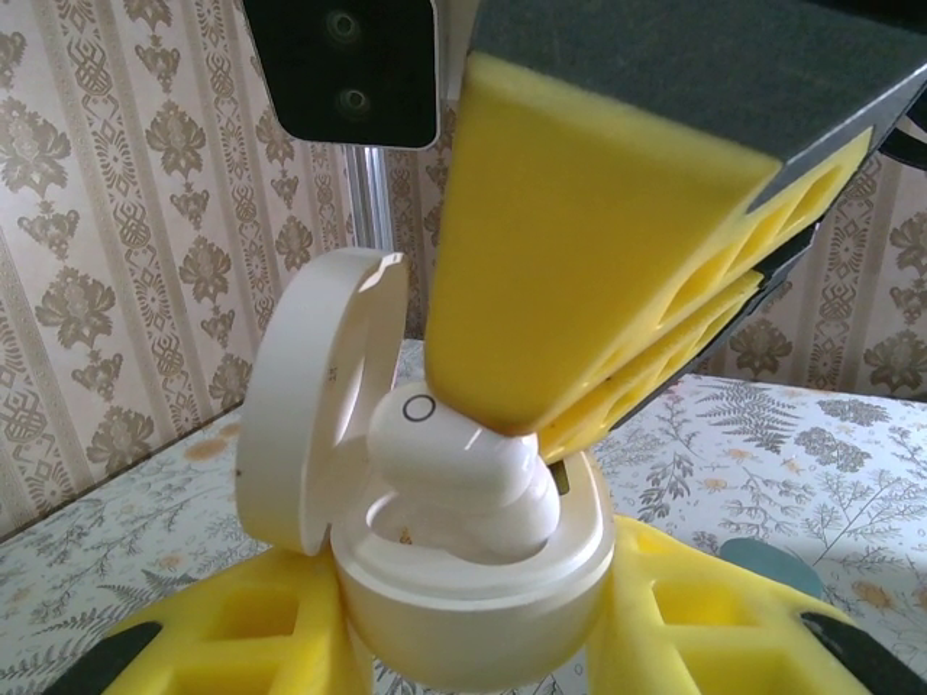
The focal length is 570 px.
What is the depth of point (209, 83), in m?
0.59
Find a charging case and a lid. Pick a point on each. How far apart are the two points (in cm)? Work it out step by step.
Charging case: at (461, 626), depth ≈ 6.2 cm
Lid: at (326, 361), depth ≈ 6.1 cm
Gap in the image plane ≈ 3.3 cm
Depth gap = 6.2 − 6.1 = 0.1 cm
Straight-line distance = √(gap in the image plane² + depth gap²) = √(3.3² + 0.1²) = 3.3 cm
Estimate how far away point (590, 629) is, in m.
0.07
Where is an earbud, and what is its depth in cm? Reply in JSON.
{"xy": [484, 481], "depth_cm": 6.4}
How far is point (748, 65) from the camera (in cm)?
5.4
